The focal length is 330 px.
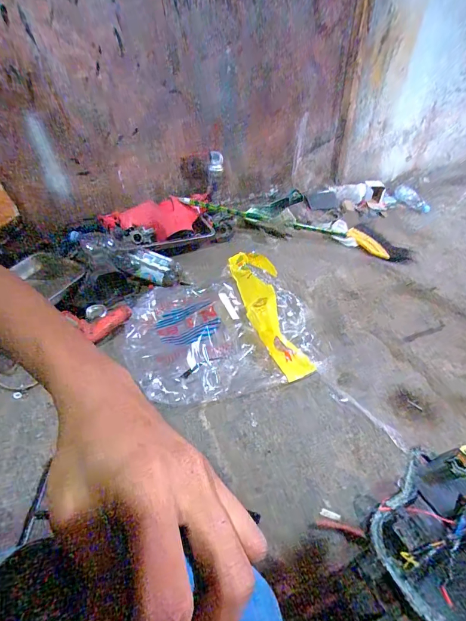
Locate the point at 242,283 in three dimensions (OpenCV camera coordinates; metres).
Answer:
(0.030, -0.080, 1.010)

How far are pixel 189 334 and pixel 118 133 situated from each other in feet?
2.43

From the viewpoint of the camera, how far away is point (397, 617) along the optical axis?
294 mm

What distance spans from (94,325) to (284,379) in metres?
0.51

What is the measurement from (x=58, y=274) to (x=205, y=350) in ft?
1.58

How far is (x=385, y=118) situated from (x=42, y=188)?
1.53 metres

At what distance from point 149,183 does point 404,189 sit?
1.27 metres

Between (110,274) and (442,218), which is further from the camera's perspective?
(442,218)

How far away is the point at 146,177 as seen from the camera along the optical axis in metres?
1.28

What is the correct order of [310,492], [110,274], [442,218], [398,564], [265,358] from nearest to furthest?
[398,564]
[310,492]
[265,358]
[110,274]
[442,218]

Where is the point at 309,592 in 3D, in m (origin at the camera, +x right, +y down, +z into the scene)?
(0.073, 0.269, 0.319)

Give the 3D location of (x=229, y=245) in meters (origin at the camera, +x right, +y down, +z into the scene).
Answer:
(-0.015, -0.243, 1.256)

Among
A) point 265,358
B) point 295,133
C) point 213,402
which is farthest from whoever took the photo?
point 295,133

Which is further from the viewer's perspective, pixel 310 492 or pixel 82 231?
pixel 82 231

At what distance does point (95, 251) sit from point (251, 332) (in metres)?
0.53

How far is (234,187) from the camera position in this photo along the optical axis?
4.851 ft

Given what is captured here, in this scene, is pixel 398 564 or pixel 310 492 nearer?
pixel 398 564

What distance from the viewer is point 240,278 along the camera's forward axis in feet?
3.30

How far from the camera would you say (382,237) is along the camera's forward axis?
1380mm

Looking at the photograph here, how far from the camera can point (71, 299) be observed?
2.963 feet

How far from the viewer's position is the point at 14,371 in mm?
802

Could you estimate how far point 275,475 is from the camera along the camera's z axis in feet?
2.19

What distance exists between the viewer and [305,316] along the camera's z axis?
97.7 centimetres
